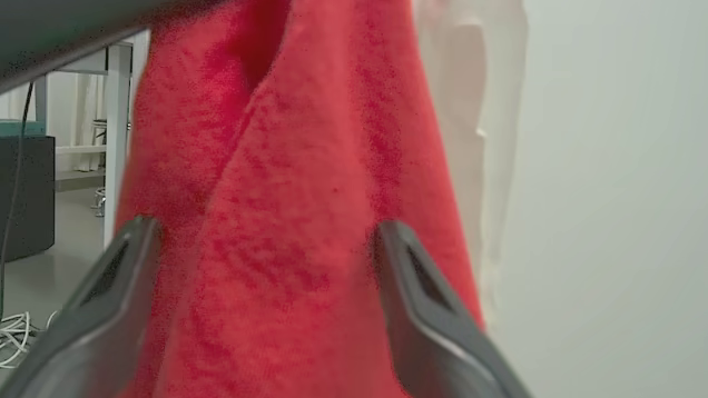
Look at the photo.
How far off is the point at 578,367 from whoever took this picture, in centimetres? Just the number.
65.9
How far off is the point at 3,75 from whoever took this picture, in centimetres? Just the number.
6.8
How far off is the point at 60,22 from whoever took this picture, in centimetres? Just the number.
7.0
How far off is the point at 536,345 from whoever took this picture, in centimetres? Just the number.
67.3
